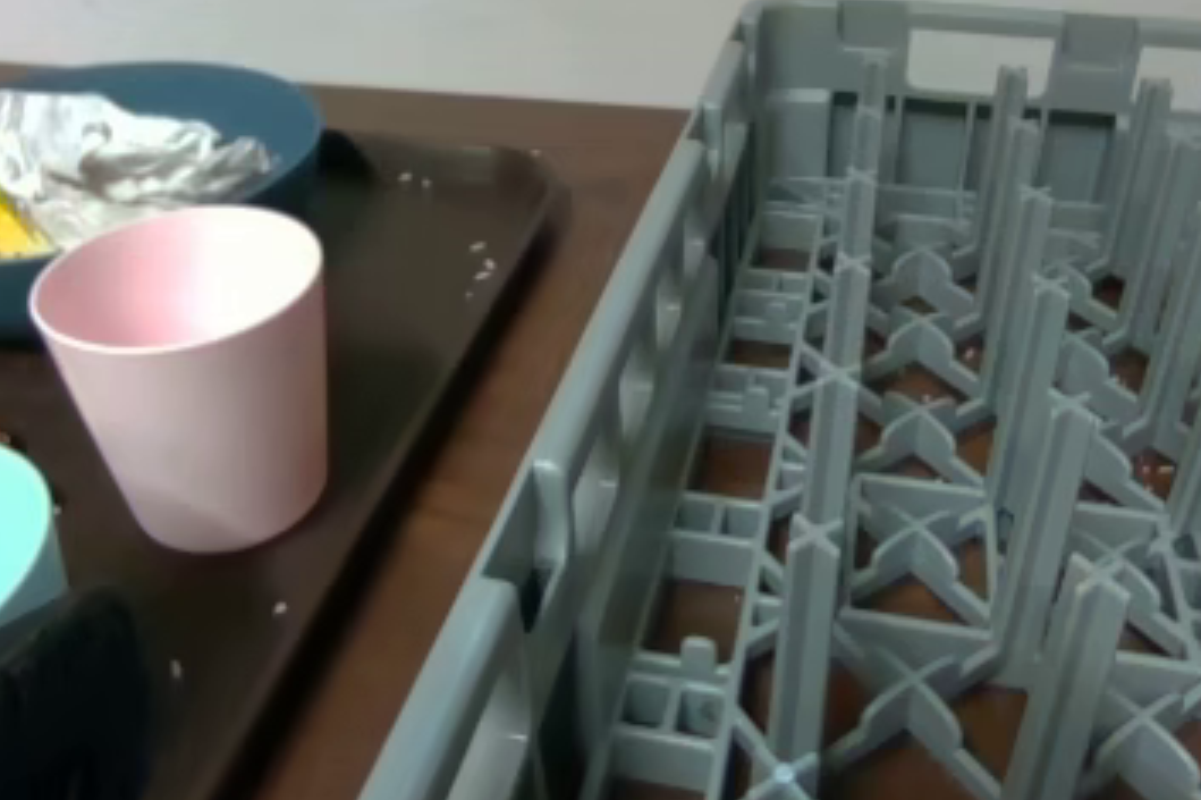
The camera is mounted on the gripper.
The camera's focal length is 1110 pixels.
**If the right half of the photo were blacked out, could you still see the pink cup?**
yes

**Which side should I shove the pink cup from, right or left, so it slides out of the frame across the more distant side edge?**
left

